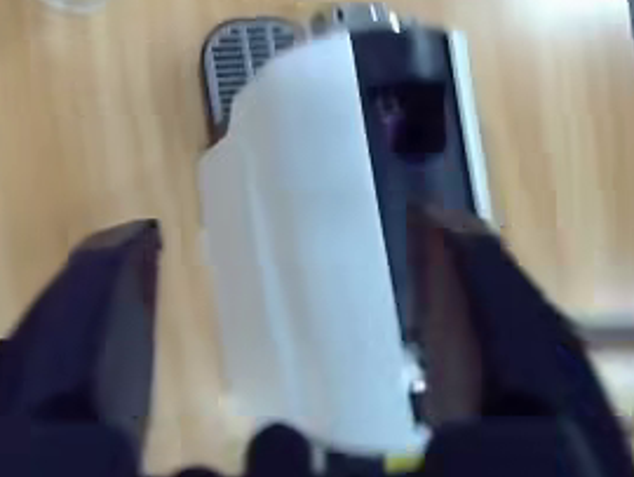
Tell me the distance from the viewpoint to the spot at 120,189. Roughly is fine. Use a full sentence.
Measured from the camera, the spot at 120,189 is 19 in away.

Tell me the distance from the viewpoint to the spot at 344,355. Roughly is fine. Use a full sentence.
Measured from the camera, the spot at 344,355 is 12 in away.

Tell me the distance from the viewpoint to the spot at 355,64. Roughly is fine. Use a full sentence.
Measured from the camera, the spot at 355,64 is 12 in away.

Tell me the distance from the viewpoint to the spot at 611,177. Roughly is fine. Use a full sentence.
Measured from the camera, the spot at 611,177 is 25 in away.

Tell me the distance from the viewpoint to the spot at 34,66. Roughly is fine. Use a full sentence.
Measured from the camera, the spot at 34,66 is 18 in away.

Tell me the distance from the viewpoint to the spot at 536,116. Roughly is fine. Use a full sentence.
Measured from the camera, the spot at 536,116 is 24 in away.

